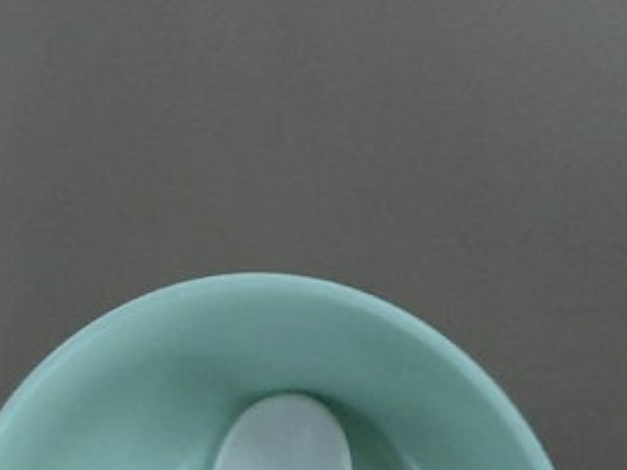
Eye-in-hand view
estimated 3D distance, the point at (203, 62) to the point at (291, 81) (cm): 2.7
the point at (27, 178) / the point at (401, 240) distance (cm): 11.1
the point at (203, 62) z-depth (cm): 27.3
